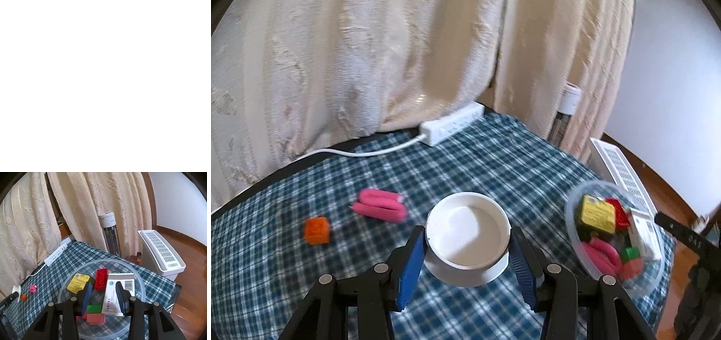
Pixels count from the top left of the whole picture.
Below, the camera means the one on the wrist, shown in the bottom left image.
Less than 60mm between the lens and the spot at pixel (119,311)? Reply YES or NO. NO
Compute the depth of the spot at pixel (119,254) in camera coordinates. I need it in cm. I'd estimate 75.7cm.
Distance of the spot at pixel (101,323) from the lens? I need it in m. Close to 0.126m.
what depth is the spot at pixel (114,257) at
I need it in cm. 29.4cm or so.
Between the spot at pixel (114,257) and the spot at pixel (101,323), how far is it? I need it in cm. The distance is about 22.4cm.
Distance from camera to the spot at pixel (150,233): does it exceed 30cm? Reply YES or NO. YES
